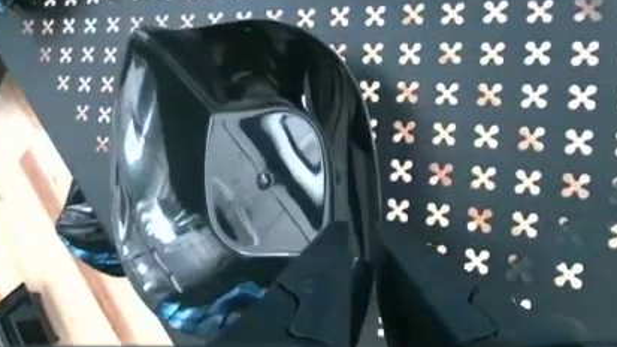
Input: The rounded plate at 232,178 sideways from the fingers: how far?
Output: left 40 millimetres
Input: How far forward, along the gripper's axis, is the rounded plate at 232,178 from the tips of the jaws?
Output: 54 millimetres
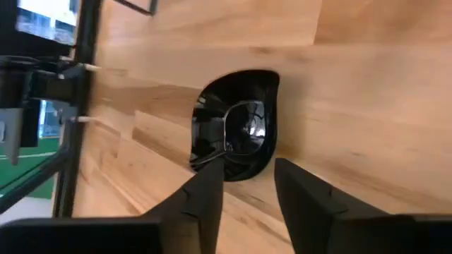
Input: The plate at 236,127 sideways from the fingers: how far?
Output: left 6 millimetres
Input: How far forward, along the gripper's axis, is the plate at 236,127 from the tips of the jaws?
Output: 70 millimetres
